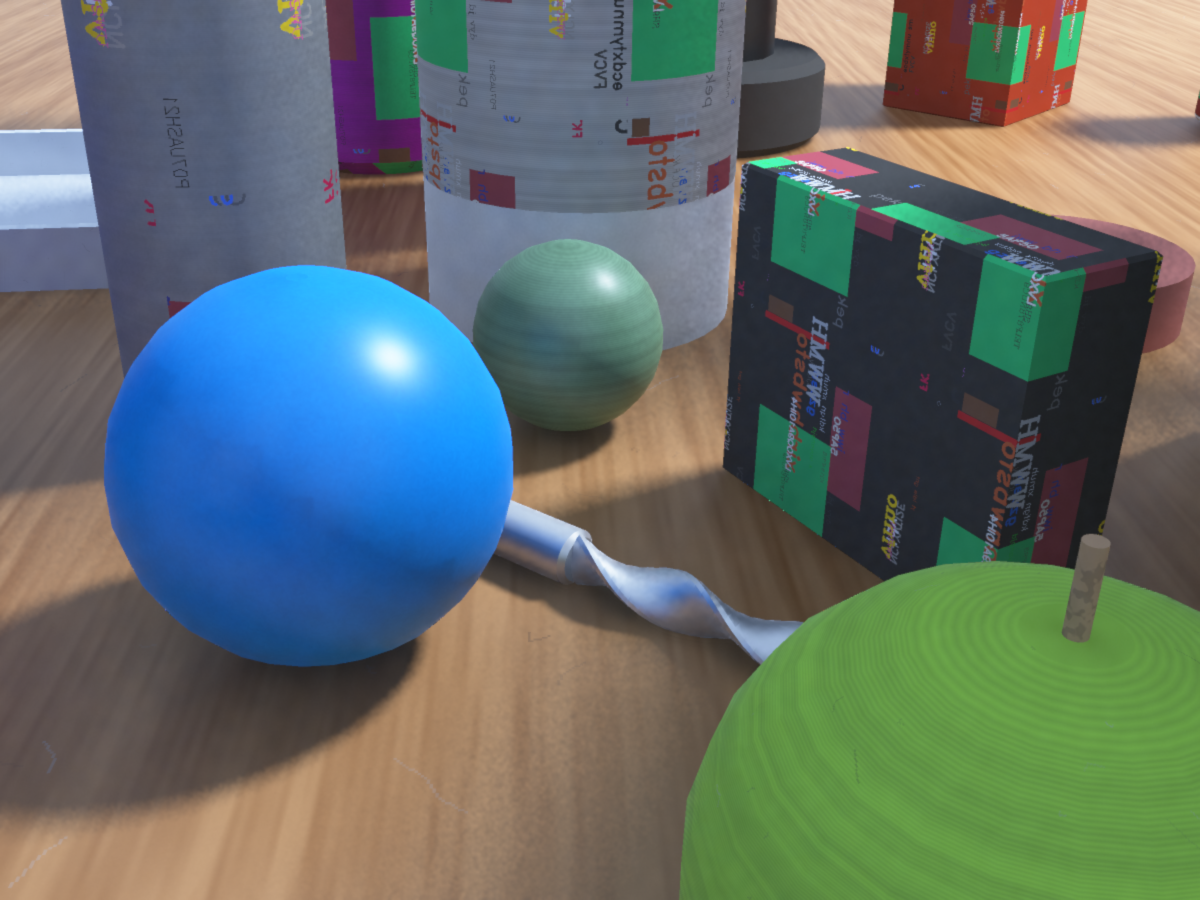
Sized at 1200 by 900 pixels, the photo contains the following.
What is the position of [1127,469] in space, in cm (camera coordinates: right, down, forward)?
(12.0, 0.4, 29.3)

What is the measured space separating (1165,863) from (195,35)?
22.3 cm

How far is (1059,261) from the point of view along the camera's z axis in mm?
206

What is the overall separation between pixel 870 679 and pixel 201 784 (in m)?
0.118

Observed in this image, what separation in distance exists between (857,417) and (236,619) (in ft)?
0.391

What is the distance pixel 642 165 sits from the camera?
1.068ft

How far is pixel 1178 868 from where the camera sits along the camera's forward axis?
103mm

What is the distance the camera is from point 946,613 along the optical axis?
0.415 feet

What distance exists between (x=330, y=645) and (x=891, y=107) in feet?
1.657

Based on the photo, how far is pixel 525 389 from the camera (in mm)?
286

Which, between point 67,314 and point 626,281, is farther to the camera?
point 67,314

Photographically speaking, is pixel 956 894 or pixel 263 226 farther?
pixel 263 226

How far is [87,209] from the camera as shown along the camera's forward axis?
45.1cm

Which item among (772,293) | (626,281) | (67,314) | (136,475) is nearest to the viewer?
(136,475)

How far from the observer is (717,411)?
31.8 cm

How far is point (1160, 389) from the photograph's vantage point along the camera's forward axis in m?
0.333

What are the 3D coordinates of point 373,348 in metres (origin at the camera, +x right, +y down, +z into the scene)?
(-0.034, -0.015, 0.194)
